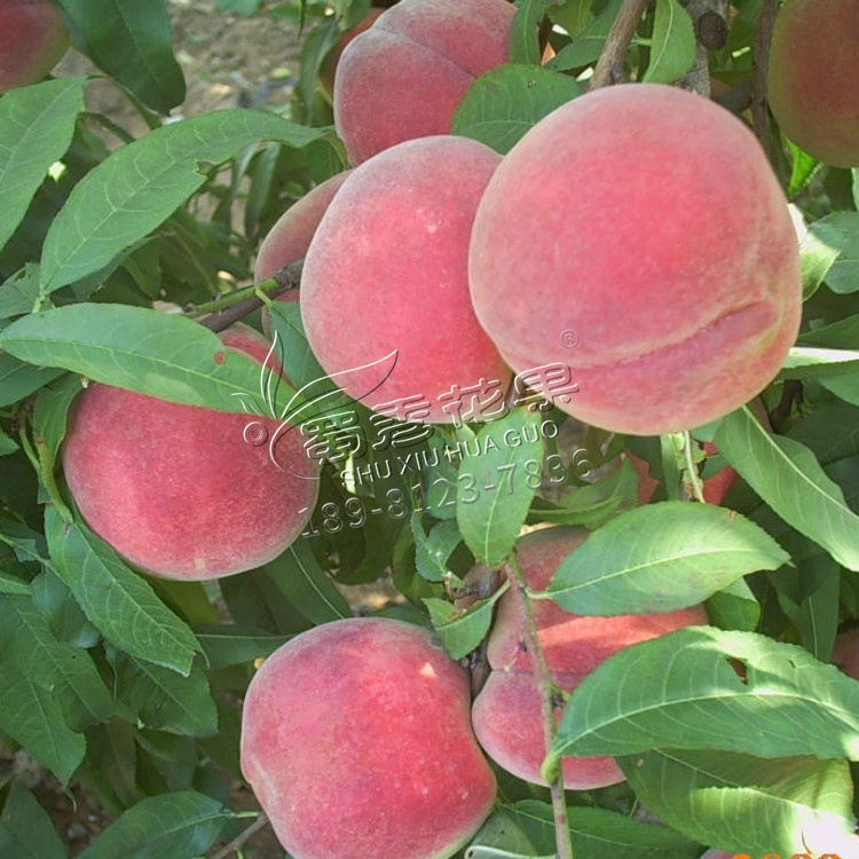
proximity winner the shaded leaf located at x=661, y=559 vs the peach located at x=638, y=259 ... the peach
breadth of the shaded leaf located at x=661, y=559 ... 0.028 m
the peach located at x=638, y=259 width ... 0.080 m
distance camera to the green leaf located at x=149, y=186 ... 0.485 m
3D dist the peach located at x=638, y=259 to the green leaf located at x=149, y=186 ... 0.158 m
